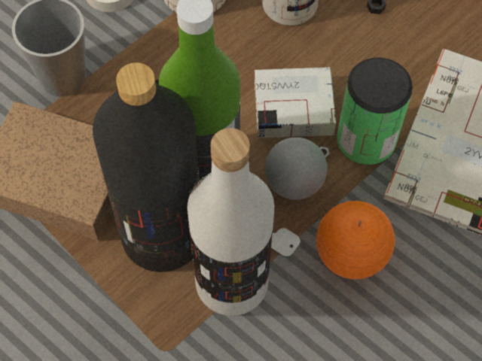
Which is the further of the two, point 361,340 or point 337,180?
point 337,180

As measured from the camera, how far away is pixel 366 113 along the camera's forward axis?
0.992 metres

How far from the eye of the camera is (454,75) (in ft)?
3.708

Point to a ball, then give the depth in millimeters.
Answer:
(295,168), 1020 millimeters

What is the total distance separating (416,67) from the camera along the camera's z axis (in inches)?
45.22

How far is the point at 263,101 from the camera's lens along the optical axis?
1.095 metres

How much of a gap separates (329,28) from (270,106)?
0.146m

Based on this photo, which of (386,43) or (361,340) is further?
(386,43)

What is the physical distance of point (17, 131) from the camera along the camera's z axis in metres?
1.061

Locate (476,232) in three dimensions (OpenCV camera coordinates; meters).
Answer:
(0.251, 0.056, 1.056)

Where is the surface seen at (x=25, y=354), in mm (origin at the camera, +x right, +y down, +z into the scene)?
(-218, 176, 997)

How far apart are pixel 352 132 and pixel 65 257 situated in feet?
1.081

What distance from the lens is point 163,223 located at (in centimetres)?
92.5

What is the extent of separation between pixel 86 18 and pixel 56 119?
0.168 m

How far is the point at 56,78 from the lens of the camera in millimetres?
1085

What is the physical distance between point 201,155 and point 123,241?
0.418 feet

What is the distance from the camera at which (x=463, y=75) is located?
1.130m

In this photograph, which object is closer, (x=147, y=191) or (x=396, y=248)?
(x=147, y=191)

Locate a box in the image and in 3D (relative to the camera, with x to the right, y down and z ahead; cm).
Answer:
[294,102], at (6.0, -8.6, 109.4)
